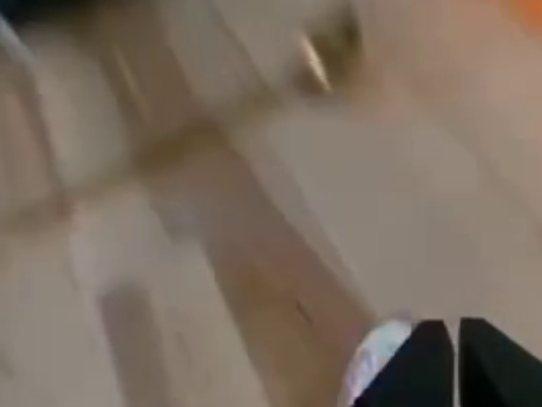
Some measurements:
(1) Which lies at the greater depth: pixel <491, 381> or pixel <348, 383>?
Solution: pixel <348, 383>
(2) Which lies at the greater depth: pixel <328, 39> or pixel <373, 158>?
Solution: pixel <328, 39>
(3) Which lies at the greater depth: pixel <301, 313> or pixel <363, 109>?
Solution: pixel <363, 109>
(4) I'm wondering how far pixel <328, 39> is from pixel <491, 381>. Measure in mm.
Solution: 255
